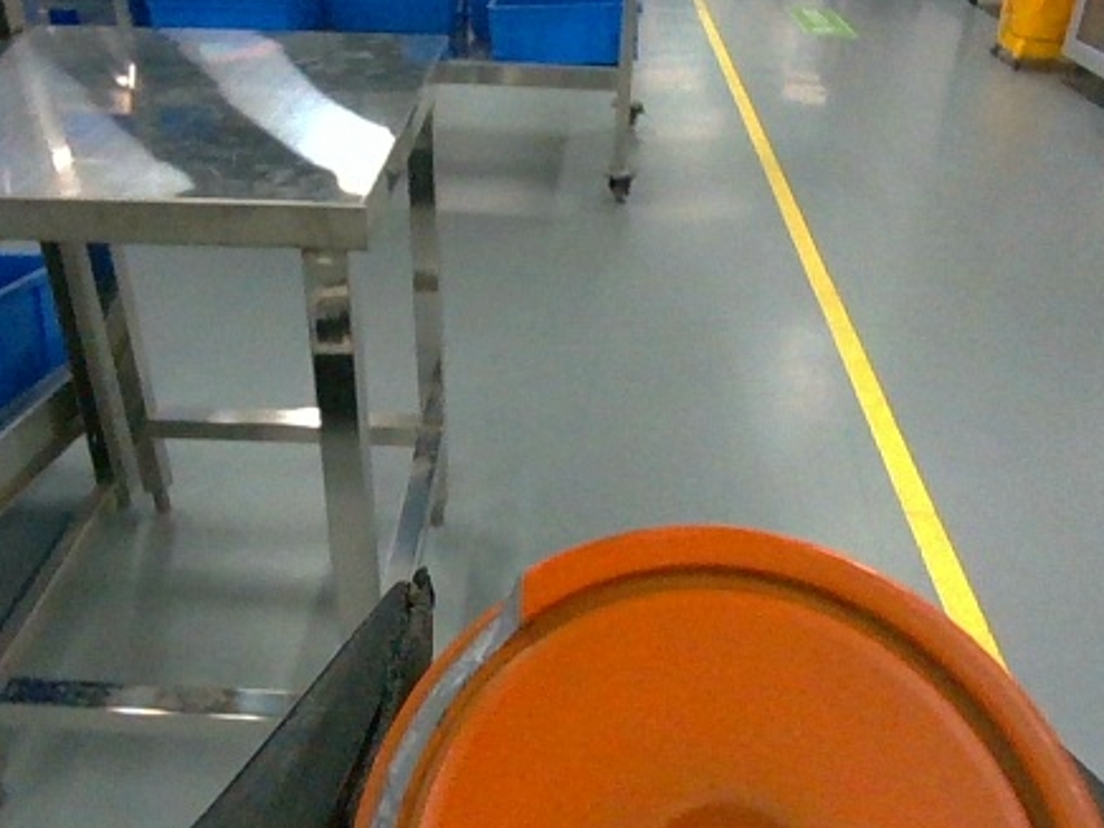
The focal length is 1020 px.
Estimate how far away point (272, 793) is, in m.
0.066
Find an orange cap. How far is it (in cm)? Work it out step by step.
Location: (740, 765)
Edges: (381, 745), (1062, 745)
Apparent size = 1062 − 381 = 681 px
Actual size ≈ 4.4 cm
Depth = focal length × actual size / apparent size = 1020 × 4.4 / 681 = 6.6 cm
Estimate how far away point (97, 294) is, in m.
1.495
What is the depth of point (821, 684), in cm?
6.6
